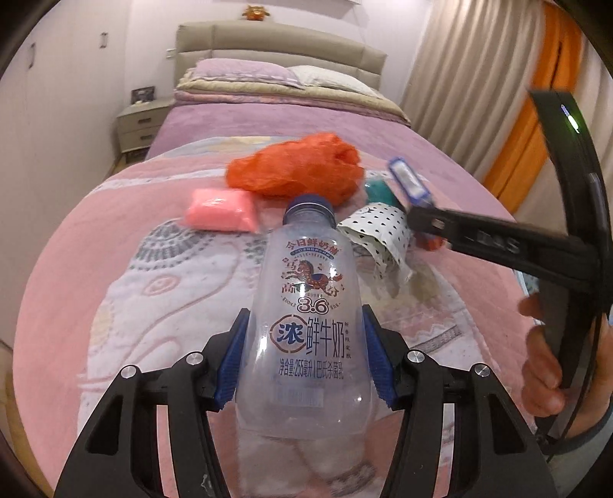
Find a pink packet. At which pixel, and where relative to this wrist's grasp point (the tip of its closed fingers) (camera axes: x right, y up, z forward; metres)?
(220, 211), offset (-0.067, 0.068, 0.042)

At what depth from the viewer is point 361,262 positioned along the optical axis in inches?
7.48

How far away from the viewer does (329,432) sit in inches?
3.01

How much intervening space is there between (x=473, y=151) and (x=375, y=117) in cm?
91.5

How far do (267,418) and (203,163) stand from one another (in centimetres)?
25.8

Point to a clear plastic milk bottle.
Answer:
(307, 291)

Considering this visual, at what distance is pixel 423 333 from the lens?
6.33 inches

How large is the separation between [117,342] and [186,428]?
0.111 metres

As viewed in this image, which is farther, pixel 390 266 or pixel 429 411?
pixel 390 266

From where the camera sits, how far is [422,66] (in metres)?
1.665

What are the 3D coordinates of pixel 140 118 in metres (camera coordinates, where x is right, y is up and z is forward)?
(-1.253, 1.014, 1.217)

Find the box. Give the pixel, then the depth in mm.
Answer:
(408,182), 168 mm

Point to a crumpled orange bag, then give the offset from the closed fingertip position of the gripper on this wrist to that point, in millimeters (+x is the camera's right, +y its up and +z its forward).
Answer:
[299, 172], offset (-6, 102, 57)

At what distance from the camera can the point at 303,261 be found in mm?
115

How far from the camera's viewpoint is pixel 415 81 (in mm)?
1828

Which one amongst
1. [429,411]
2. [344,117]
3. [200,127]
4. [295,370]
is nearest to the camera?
[429,411]

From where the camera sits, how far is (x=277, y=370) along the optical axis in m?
0.084

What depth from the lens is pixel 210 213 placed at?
0.170m

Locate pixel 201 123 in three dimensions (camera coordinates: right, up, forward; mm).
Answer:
(-449, 553, 816)

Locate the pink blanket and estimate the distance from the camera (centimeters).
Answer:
(115,230), 15.5 centimeters

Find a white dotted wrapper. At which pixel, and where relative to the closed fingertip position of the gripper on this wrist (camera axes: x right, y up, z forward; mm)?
[379,230], offset (55, 53, 43)

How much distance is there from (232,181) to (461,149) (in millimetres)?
2170

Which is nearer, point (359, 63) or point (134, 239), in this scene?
point (134, 239)
